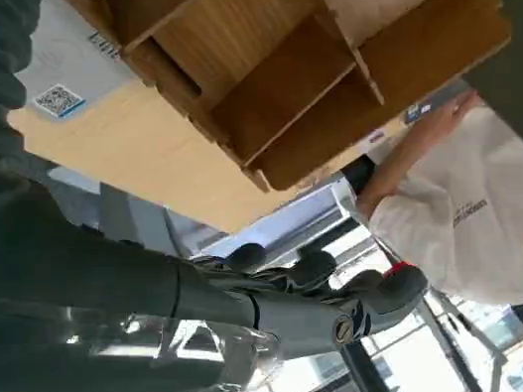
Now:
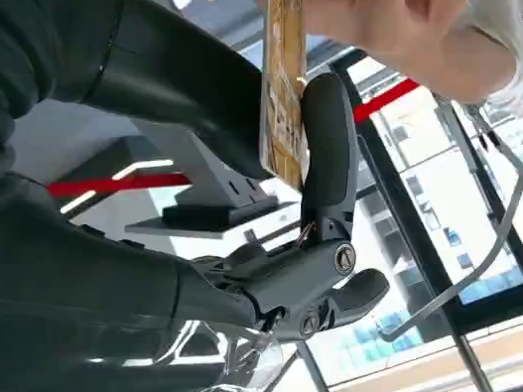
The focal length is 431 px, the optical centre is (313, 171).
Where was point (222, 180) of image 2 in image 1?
hidden
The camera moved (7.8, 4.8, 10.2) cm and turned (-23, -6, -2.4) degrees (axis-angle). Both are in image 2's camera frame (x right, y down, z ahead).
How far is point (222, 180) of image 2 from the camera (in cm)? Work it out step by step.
In image 1: hidden, so can't triangulate
Depth: about 112.5 cm
